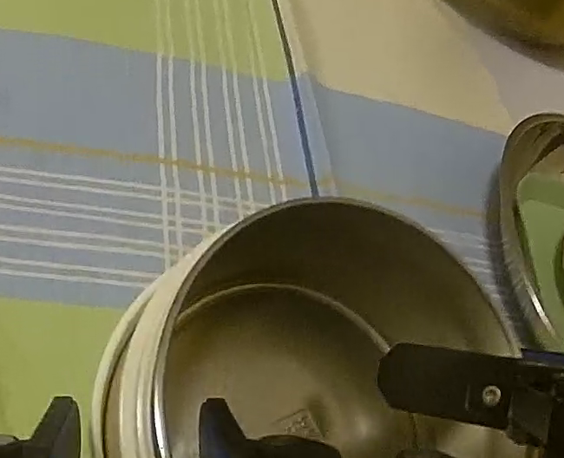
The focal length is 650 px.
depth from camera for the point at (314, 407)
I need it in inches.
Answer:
Around 7.9 in
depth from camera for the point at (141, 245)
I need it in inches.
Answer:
Around 10.5 in
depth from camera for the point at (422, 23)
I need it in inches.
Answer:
Around 17.8 in
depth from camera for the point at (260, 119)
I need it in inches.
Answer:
Around 13.2 in
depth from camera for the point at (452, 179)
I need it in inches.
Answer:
Around 14.6 in
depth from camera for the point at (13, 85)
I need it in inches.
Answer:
Around 11.1 in
